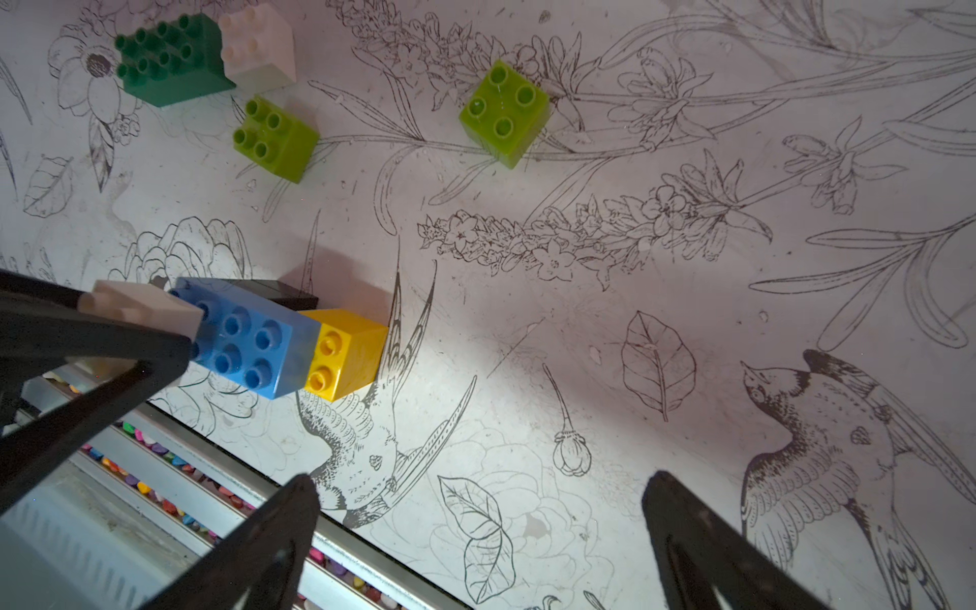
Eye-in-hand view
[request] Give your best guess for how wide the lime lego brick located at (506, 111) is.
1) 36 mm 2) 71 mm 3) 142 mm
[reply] 1)
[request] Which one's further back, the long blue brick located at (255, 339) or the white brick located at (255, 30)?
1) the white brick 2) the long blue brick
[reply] 1)
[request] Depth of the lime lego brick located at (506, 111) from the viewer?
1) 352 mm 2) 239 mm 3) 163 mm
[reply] 3)
